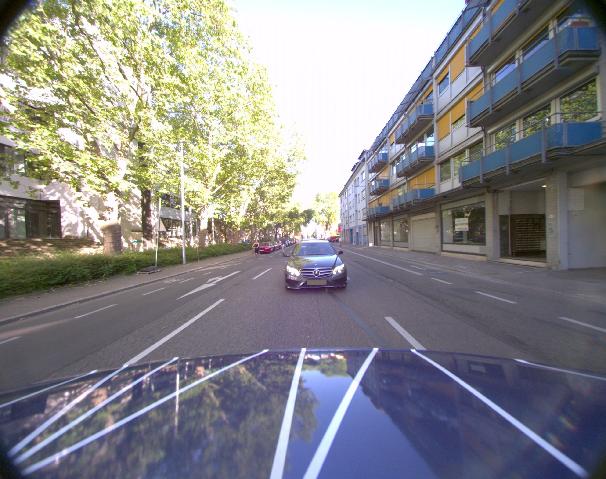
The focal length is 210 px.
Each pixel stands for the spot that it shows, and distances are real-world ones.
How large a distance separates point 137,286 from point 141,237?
16081 millimetres

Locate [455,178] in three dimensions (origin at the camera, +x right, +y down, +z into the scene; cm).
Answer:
(883, -370, 1246)

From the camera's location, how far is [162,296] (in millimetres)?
7048

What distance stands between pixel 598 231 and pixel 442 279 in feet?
17.3

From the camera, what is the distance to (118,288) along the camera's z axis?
8496mm

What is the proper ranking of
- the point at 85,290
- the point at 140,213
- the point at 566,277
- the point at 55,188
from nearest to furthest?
the point at 566,277 → the point at 85,290 → the point at 55,188 → the point at 140,213

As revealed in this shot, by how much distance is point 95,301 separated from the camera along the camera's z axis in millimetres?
6801

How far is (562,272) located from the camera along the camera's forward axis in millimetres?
7277

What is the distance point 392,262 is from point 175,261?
566 inches

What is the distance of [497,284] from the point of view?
6997 millimetres

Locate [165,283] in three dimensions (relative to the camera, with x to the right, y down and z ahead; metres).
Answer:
(-6.29, 1.89, 9.67)

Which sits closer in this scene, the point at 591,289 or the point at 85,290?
the point at 591,289

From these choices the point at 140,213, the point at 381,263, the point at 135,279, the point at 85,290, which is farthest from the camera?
the point at 140,213

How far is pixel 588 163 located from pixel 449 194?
5.12 metres

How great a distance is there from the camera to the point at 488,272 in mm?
8570

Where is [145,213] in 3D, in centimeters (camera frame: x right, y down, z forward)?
(-1647, -288, 2202)

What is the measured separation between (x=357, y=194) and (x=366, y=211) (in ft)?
24.5

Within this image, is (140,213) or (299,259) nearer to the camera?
(299,259)

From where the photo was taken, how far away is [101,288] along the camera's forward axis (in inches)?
333

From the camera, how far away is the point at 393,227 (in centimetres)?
2180

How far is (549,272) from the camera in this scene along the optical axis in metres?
7.61

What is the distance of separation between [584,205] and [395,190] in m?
14.0
